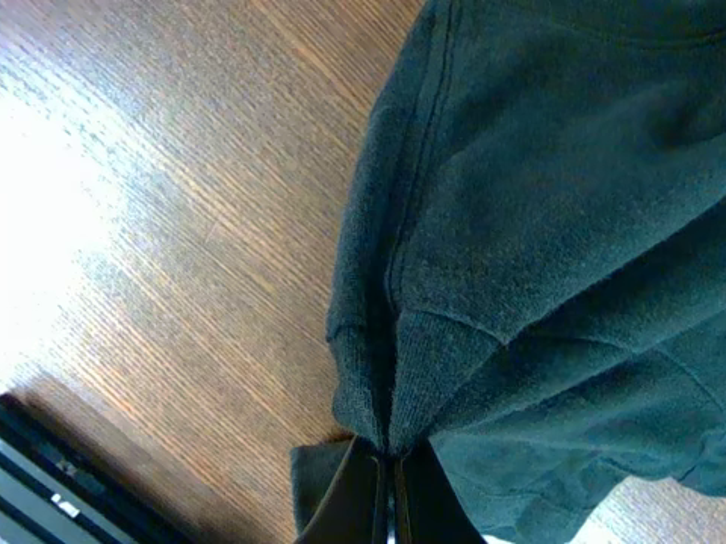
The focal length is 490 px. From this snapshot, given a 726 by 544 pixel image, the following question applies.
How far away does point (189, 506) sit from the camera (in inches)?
10.18

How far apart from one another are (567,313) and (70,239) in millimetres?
222

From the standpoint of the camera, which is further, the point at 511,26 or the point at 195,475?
the point at 195,475

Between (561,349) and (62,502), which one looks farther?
(62,502)

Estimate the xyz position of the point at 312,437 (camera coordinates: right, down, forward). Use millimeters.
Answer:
(-25, 81, 243)

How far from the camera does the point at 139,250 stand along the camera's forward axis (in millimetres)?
230

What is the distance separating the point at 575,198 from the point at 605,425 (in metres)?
0.110

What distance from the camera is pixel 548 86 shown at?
0.194 m

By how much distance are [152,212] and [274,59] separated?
0.283 ft

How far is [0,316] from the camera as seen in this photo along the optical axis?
0.244m

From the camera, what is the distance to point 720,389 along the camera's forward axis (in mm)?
214

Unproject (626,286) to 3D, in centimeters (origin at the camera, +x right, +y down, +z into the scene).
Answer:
(11.0, 0.6, 19.6)

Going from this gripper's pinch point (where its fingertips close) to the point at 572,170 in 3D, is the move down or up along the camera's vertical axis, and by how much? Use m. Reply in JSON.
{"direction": "up", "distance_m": 0.074}

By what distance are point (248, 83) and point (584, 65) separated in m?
0.139

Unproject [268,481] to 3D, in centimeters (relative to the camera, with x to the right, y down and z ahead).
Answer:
(-4.7, 10.6, 25.1)

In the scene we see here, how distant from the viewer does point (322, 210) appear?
21.8 cm

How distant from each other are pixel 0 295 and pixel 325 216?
0.523 ft

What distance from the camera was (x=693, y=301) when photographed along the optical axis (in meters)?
0.193

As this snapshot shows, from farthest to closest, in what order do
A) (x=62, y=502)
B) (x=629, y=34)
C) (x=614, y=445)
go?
(x=62, y=502) > (x=614, y=445) > (x=629, y=34)

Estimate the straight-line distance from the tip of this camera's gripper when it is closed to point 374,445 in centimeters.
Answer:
1.6

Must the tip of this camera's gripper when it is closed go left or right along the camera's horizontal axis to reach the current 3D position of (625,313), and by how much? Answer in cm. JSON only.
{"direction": "right", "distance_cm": 10.2}

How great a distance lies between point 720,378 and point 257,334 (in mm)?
215

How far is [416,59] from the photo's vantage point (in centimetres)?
19.8

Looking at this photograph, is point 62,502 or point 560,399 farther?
point 62,502

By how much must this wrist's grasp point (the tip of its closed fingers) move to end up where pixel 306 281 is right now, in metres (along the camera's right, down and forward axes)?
(-0.031, -0.029, 0.131)

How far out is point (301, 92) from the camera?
0.683 ft

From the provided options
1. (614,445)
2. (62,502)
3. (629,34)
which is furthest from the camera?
(62,502)
